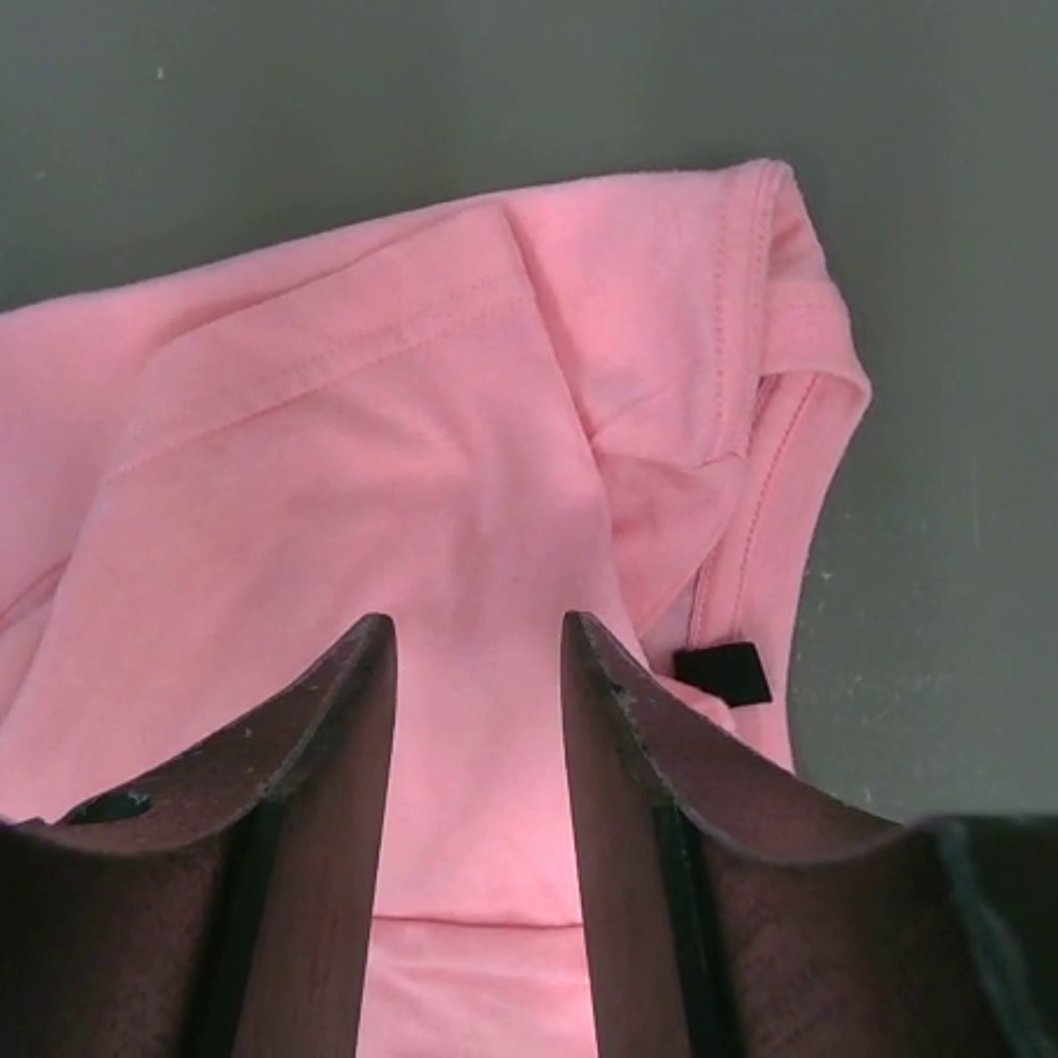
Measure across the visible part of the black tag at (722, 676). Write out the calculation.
Real span ≈ 1.7 cm
Edge pixels: (685, 682), (763, 670)
Span in the image = √((763 − 685)² + (682 − 670)²) = 79 px
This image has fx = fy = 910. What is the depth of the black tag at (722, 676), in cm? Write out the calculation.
Distance from the camera = focal length × real span / span in the image = 910 × 1.7 / 79 = 19.6 cm
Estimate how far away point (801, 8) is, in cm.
19.8
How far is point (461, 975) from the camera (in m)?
0.22
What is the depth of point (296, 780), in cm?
8.0
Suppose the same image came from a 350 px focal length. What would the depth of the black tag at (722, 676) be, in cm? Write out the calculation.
Distance from the camera = focal length × real span / span in the image = 350 × 1.7 / 79 = 7.5 cm
